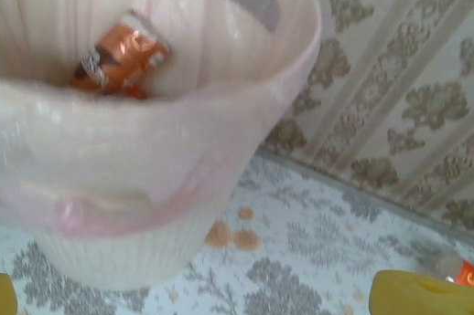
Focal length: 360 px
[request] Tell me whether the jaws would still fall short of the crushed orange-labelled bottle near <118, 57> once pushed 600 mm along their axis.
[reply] No
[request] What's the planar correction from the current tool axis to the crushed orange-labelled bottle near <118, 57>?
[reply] Left 68 mm, up 8 mm
